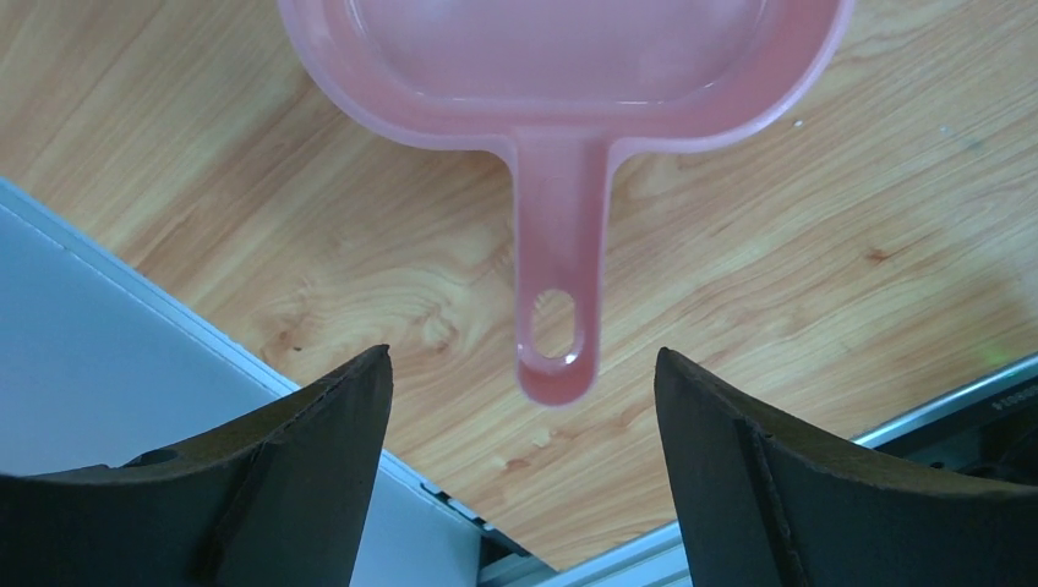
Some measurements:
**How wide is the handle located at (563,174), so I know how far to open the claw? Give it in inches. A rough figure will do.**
1 inch

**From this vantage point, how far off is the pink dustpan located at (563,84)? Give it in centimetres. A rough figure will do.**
16 centimetres

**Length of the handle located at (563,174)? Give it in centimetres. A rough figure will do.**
8 centimetres

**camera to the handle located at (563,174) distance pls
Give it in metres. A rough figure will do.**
0.14 metres

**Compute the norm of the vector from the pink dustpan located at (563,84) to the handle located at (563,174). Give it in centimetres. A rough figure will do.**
4 centimetres

